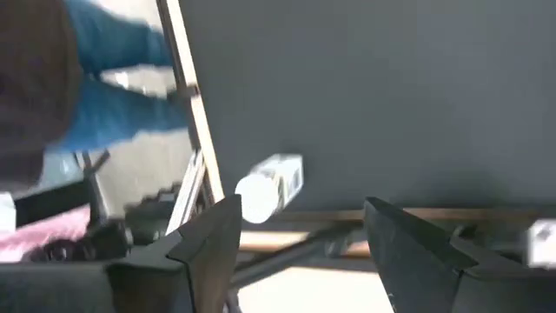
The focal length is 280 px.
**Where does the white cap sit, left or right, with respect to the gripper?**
left

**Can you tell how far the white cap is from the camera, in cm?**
around 28.7 cm

